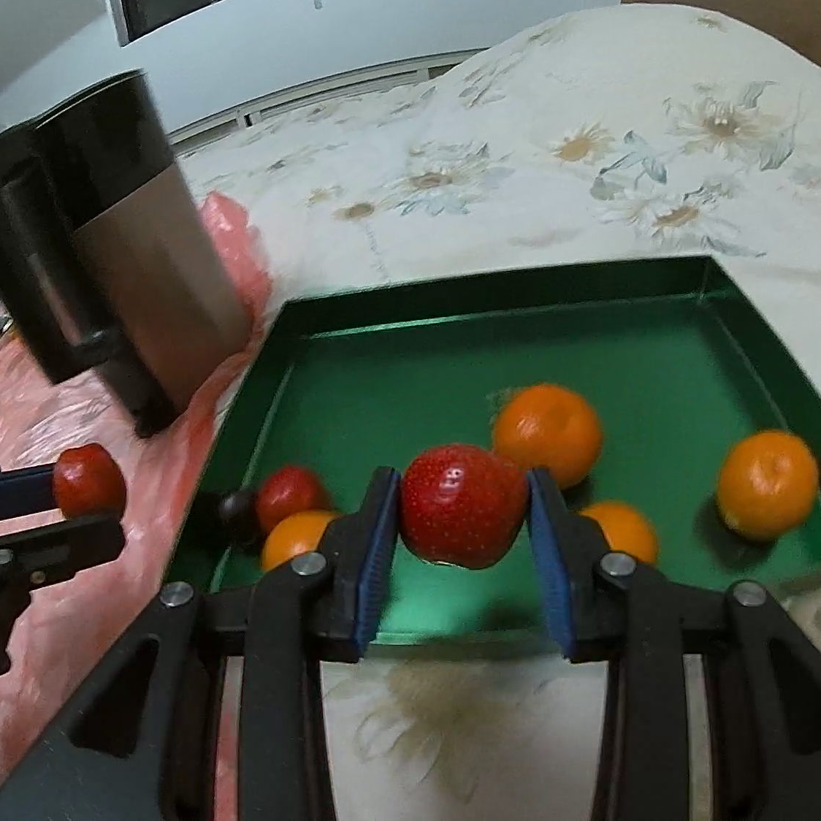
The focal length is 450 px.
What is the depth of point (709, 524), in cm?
16.4
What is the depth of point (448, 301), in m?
0.29
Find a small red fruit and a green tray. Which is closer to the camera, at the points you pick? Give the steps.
Small red fruit: pixel (464, 499), depth ≈ 10.1 cm
Green tray: pixel (359, 380), depth ≈ 26.6 cm
Depths: 10.1 < 26.6
Closer to the camera: small red fruit
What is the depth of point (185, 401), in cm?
27.4
